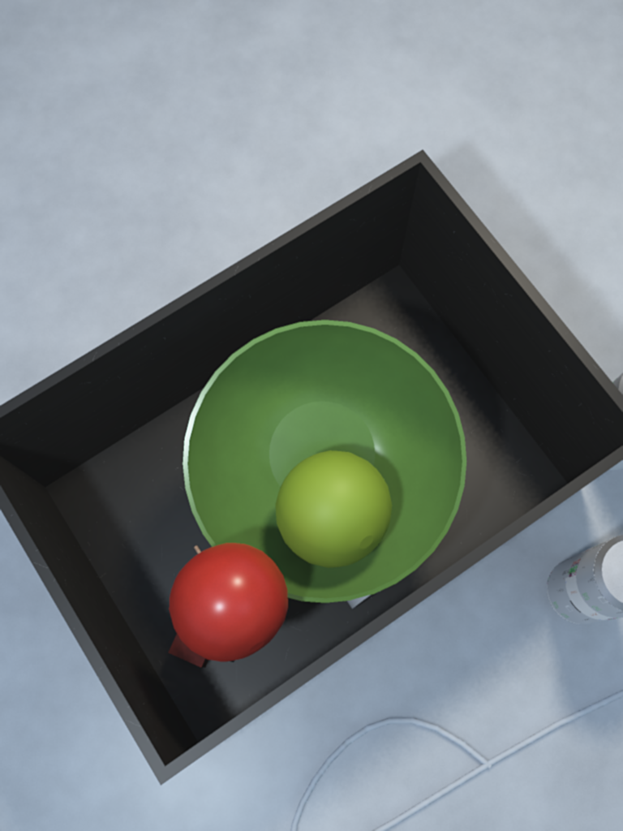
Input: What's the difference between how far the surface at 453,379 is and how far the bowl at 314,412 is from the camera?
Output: The surface at 453,379 sits 4.3 inches further back.
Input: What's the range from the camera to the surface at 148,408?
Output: 28.7 inches or so.
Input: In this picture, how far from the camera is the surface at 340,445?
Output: Depth: 26.0 inches.
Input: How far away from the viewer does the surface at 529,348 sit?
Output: Approximately 25.8 inches.
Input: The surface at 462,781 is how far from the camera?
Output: Around 26.5 inches.
